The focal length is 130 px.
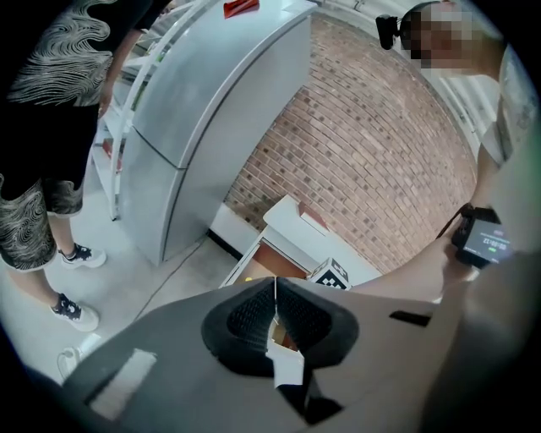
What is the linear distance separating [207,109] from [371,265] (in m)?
1.476

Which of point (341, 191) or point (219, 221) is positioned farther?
point (219, 221)

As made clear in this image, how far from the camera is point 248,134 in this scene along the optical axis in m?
0.625

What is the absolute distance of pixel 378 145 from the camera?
0.702 m

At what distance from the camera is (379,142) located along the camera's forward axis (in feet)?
2.276

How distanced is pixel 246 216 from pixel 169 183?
0.696 m

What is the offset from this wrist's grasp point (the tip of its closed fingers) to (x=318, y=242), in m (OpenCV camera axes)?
(0.178, 0.061, 0.391)

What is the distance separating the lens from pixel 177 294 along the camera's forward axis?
0.589 meters

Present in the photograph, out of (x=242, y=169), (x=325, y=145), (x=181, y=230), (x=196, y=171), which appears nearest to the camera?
(x=196, y=171)

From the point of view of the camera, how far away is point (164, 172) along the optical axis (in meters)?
0.384

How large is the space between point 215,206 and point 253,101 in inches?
28.58

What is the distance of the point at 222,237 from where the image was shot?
1.092 meters

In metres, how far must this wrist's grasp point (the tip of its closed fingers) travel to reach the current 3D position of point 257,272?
0.451

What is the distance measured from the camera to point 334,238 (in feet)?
2.517

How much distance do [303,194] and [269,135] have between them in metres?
0.498

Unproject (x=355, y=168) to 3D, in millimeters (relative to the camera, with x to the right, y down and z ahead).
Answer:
(587, -327, 788)

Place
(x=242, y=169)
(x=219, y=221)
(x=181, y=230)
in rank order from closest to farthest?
(x=181, y=230) < (x=242, y=169) < (x=219, y=221)

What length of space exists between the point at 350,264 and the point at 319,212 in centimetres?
45.1

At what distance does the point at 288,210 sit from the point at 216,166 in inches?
16.67

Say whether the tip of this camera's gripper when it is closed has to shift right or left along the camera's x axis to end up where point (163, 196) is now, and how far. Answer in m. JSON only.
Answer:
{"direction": "left", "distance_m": 0.444}

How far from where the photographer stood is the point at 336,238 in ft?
2.564

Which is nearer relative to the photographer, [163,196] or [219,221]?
[163,196]

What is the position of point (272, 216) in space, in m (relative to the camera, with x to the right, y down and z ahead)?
(-0.001, 0.008, 0.410)

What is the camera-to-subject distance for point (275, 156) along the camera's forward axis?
0.879 meters

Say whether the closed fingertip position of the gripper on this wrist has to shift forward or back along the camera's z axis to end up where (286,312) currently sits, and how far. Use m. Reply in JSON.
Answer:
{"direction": "back", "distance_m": 0.024}

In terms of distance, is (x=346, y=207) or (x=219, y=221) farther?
(x=219, y=221)

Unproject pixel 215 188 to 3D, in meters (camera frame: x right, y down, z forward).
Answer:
(-0.353, -0.162, 0.733)
